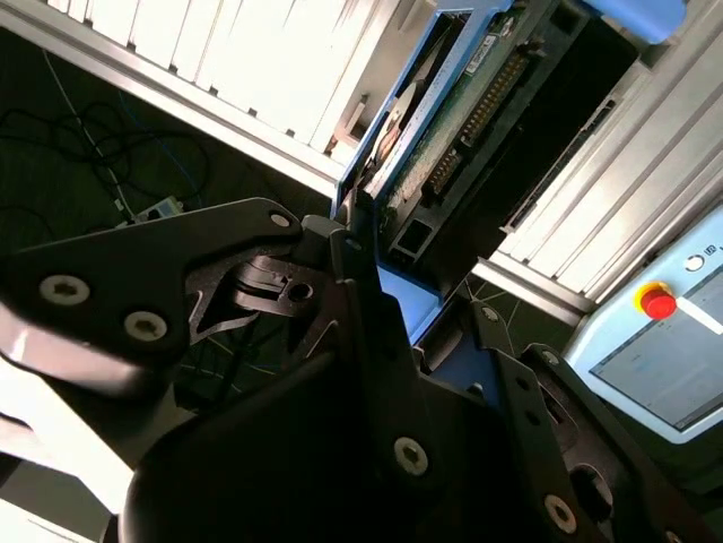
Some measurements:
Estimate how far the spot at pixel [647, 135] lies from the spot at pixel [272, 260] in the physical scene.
444 mm.
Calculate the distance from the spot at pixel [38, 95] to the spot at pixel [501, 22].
1517 mm.
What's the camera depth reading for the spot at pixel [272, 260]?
105 mm.
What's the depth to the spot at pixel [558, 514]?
70 mm.
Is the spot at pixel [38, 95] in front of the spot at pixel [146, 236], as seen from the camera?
No.
